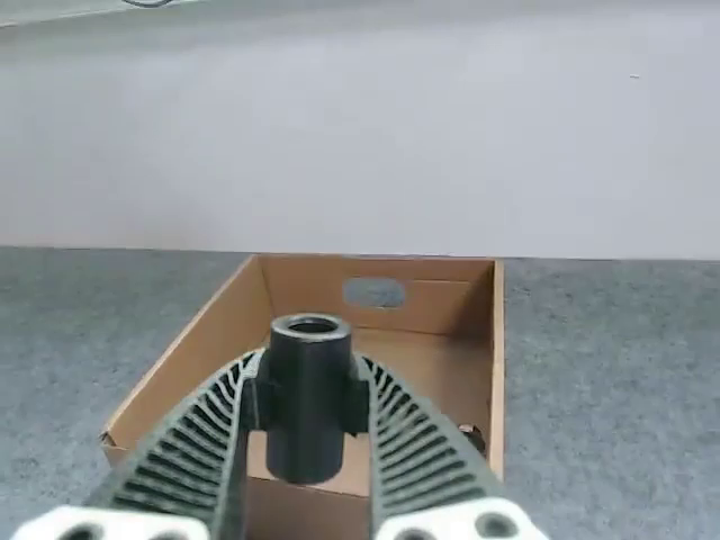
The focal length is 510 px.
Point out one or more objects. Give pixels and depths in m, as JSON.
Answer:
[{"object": "black sleeve", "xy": [306, 394], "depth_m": 0.108}]

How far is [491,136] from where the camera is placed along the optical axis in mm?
446

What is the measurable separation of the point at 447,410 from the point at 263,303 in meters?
0.161

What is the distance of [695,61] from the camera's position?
37.4cm

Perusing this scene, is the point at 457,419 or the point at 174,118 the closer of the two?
the point at 457,419

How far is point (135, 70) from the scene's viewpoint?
1.618ft

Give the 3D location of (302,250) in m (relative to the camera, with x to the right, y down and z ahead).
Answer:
(-0.072, -0.022, 0.551)

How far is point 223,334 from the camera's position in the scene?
0.333 metres

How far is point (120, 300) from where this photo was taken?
490 mm

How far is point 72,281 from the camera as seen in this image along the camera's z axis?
538 millimetres

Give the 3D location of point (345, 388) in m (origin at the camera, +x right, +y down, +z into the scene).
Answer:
(-0.005, 0.027, 0.114)

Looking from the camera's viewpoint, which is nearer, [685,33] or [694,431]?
[694,431]

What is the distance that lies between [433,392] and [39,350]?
33.4 centimetres

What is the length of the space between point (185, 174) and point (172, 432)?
0.489 meters

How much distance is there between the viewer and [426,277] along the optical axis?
0.374 meters

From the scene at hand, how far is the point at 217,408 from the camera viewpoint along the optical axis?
0.101 metres

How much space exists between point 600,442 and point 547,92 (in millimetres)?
274
